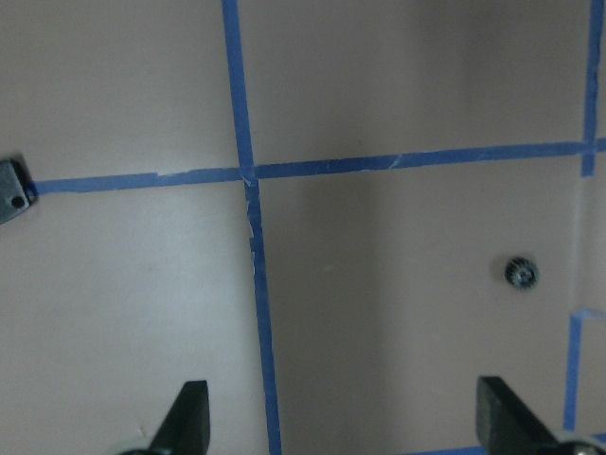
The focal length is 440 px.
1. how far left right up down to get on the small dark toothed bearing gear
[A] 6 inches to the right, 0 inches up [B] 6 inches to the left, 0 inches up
A
